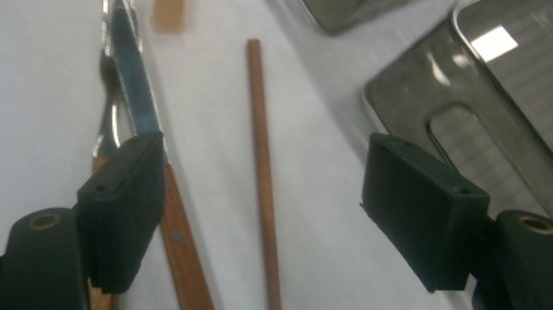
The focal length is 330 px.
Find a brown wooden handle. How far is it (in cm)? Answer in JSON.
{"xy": [189, 282], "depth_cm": 15.7}
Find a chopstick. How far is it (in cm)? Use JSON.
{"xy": [254, 45], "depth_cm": 20.4}
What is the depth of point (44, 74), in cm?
18.9
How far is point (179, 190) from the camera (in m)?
0.179
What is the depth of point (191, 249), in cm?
16.1
